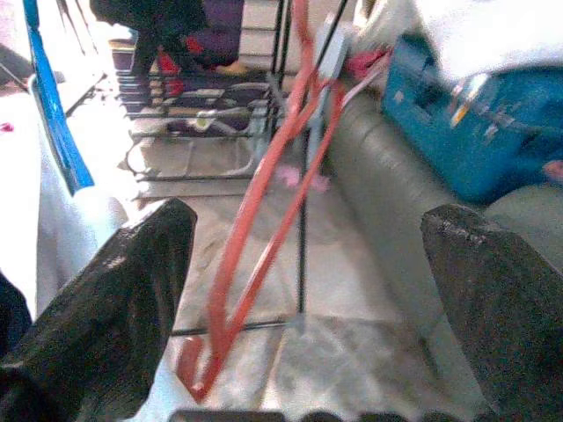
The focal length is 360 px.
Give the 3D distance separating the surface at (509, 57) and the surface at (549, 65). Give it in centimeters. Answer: 7.5 cm
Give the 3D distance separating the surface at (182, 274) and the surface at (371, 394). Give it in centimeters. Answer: 82.7 cm
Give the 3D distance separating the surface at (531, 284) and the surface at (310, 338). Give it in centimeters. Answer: 87.3 cm
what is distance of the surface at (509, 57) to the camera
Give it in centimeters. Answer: 58.6 cm
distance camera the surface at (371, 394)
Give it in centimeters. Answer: 78.3 cm
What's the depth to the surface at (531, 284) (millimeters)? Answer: 65 mm
